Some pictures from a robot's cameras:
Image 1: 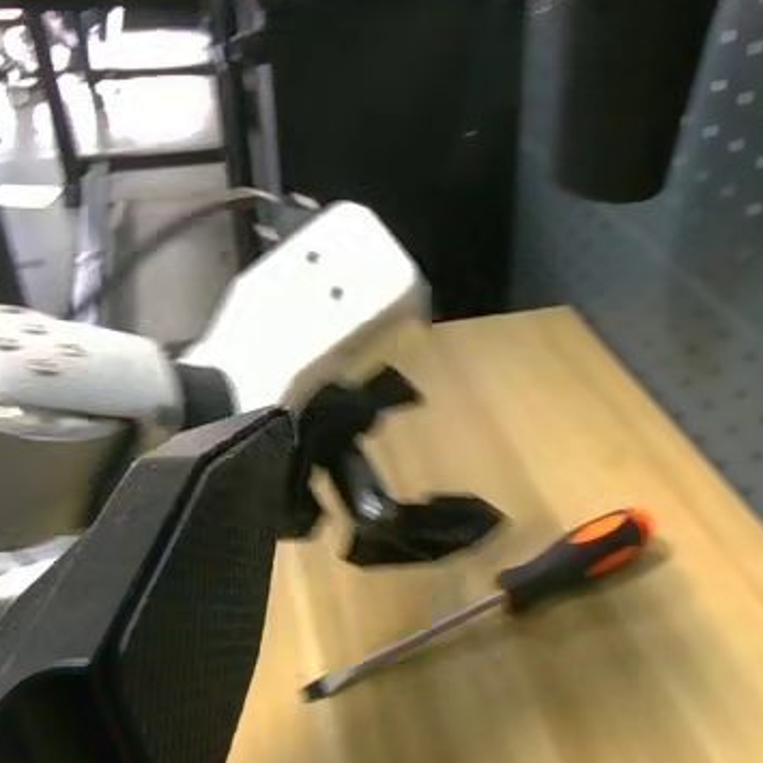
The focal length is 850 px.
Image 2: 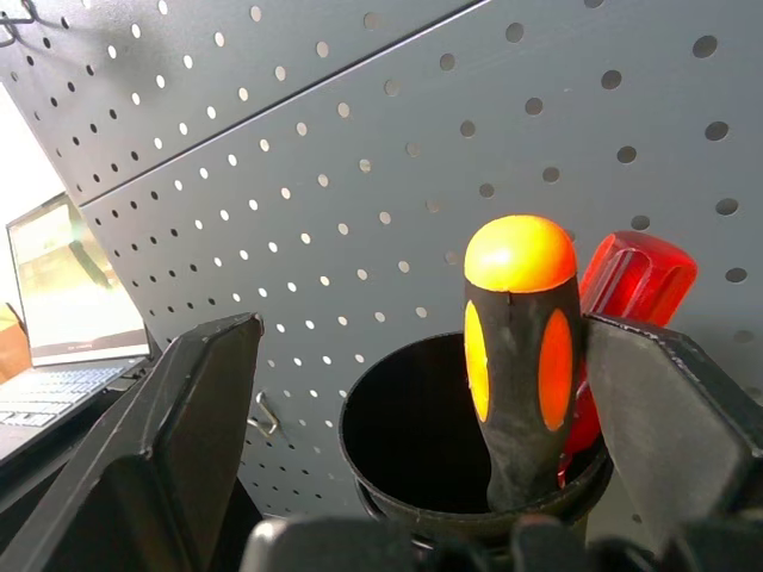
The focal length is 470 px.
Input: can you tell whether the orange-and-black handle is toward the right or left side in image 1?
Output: Right
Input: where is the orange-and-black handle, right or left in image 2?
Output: Right
